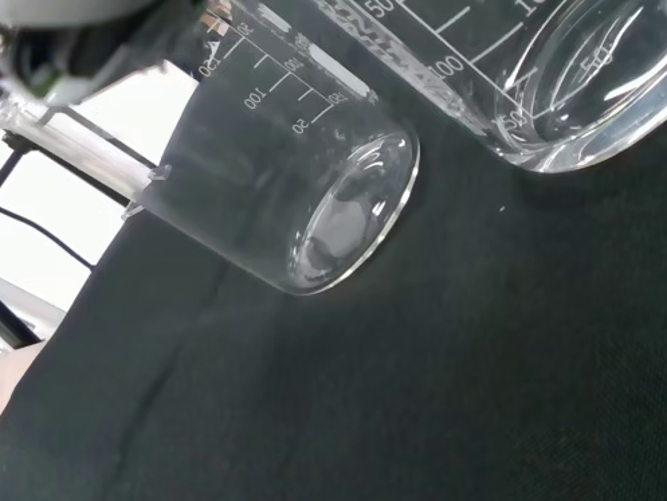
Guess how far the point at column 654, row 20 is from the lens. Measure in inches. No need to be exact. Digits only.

6

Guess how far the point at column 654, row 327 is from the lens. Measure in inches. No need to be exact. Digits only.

5

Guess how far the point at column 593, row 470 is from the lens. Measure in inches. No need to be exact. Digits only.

5

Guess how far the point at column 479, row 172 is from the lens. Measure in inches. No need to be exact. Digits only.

8

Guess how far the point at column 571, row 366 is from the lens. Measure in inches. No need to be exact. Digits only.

5

